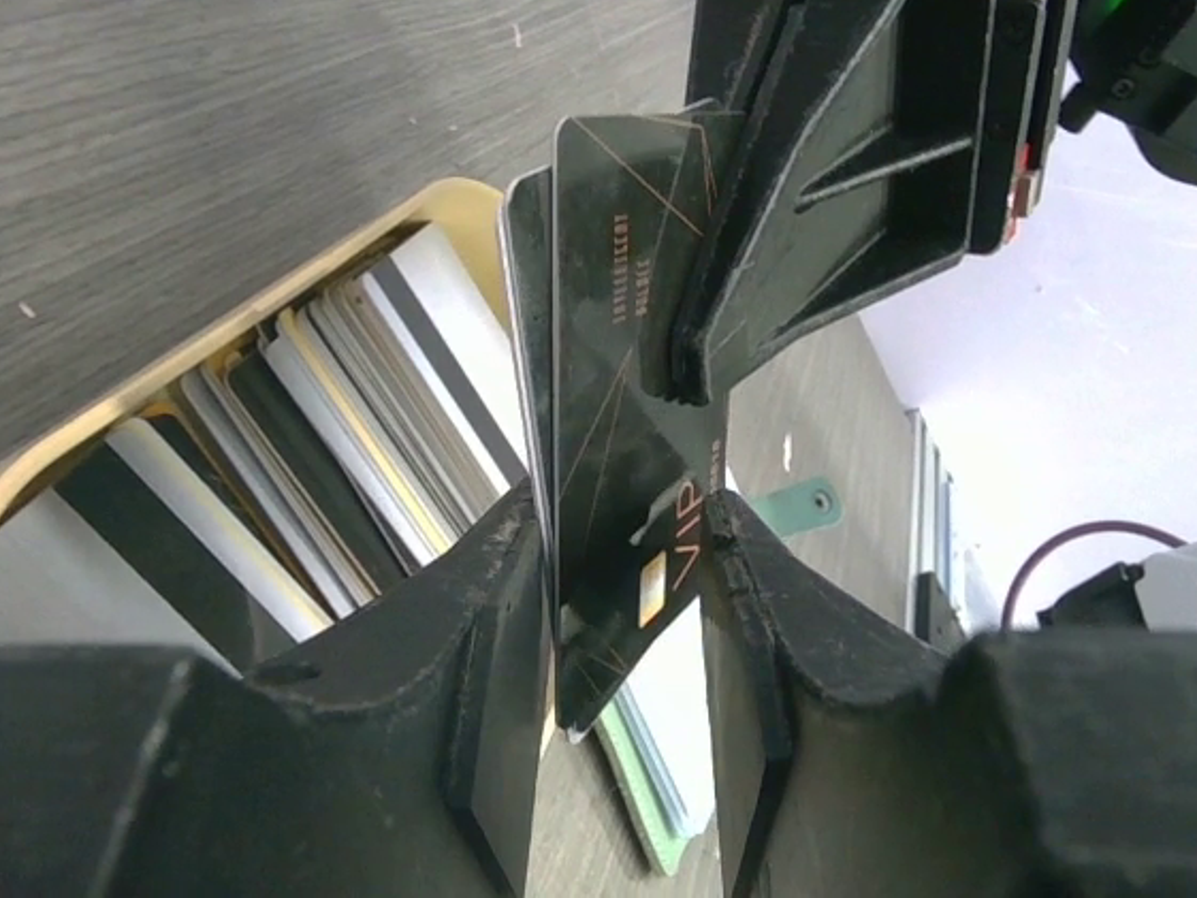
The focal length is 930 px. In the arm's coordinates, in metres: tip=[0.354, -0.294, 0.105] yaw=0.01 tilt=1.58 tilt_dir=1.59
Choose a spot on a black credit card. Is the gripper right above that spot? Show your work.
Black credit card: at (632, 365)
Spot straight below the gripper: (624, 502)
Offset right in the image ≈ -0.022 m
Offset up in the image ≈ 0.004 m
Image right, in the arm's axes = (cos(yaw), sin(yaw)) = (cos(0.01), sin(0.01)) = (1.000, 0.010)
Image up, in the arm's axes = (-sin(yaw), cos(yaw)) = (-0.010, 1.000)
Move = offset right * image right + offset up * image up = -0.022 * (1.000, 0.010) + 0.004 * (-0.010, 1.000) = (-0.022, 0.004) m
Goal = tip + move = (0.354, -0.294) + (-0.022, 0.004) = (0.332, -0.290) m
Length of the move = sqrt((-0.022)^2 + 0.004^2) = 0.022 m
Lined up (within 0.02 m)? 0.022 >= 0.02, so no
